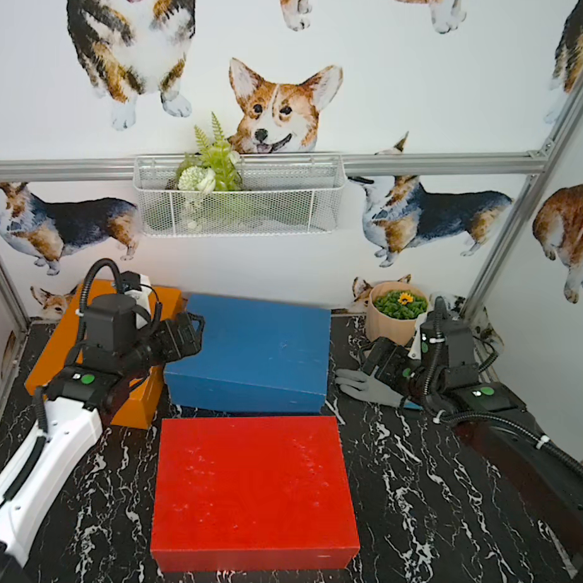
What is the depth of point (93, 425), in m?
0.544
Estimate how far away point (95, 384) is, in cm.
56.6
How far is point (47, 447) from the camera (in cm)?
49.7
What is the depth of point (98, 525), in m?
0.892
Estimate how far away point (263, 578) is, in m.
0.830
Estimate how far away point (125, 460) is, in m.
0.982
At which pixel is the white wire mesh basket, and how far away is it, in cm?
(178, 194), 85.4 cm
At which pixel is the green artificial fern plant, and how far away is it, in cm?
(214, 168), 84.0 cm
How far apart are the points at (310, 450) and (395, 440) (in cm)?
25.1
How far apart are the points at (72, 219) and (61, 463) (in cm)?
71.5
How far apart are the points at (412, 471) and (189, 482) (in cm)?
46.4
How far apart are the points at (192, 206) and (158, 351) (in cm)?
33.8
